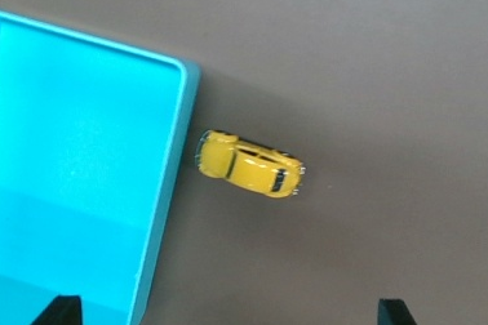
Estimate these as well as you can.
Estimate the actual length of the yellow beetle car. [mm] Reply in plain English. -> Along its longest axis, the yellow beetle car measures 111 millimetres.
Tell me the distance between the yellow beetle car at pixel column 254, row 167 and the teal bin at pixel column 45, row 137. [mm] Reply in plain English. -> A string stretched from the yellow beetle car at pixel column 254, row 167 to the teal bin at pixel column 45, row 137 would measure 239 millimetres.
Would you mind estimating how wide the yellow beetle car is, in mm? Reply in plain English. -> In reality, the yellow beetle car is 46 millimetres wide.
